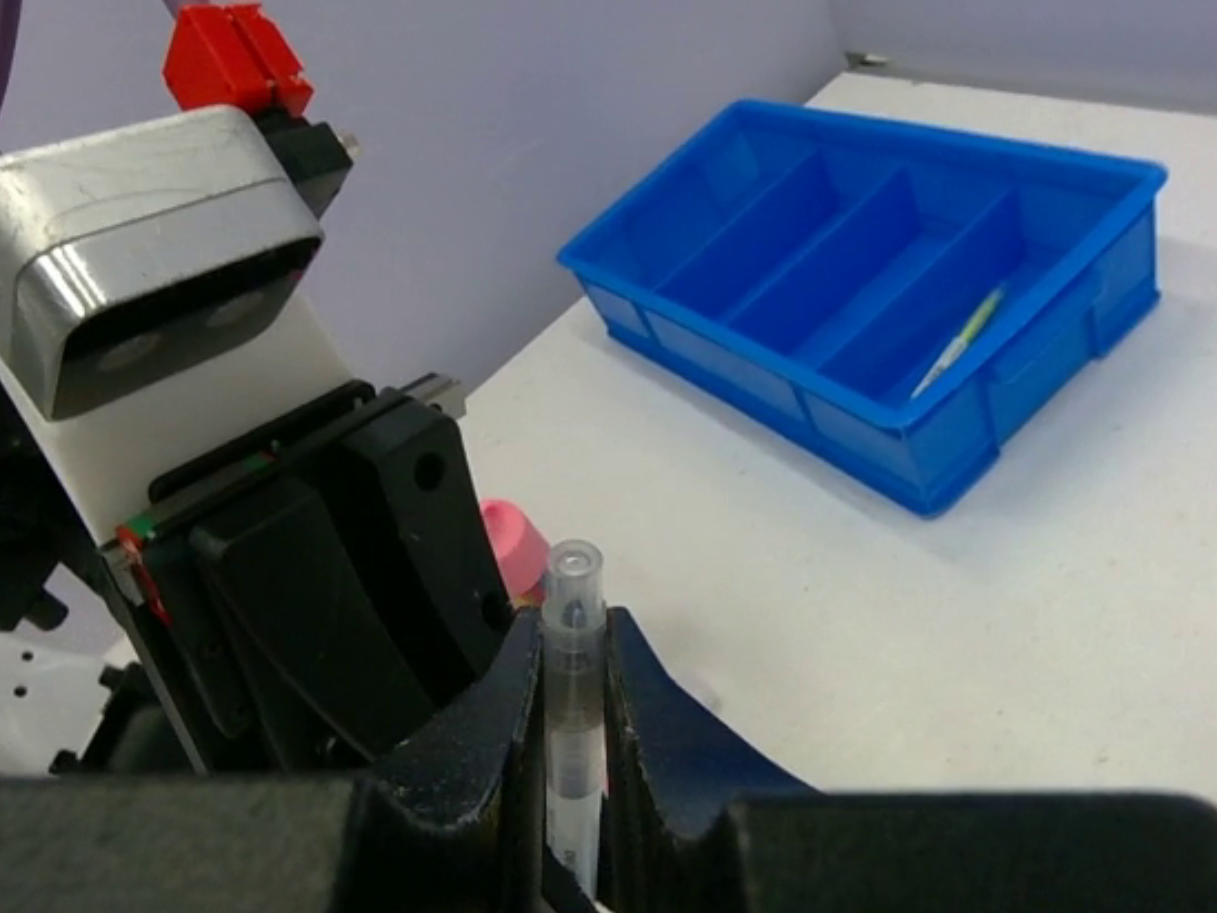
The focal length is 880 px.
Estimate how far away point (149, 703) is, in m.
0.447
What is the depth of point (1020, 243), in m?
0.521
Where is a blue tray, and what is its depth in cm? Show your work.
Location: (802, 258)
Edges: (770, 428), (943, 130)
Span in pixels = sqrt((943 - 770)**2 + (428 - 130)**2) = 345 px
Physical span ~ 20.6 cm
Distance = focal length * physical span / span in pixels = 880 * 20.6 / 345 = 52.5 cm
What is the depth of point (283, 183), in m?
0.129
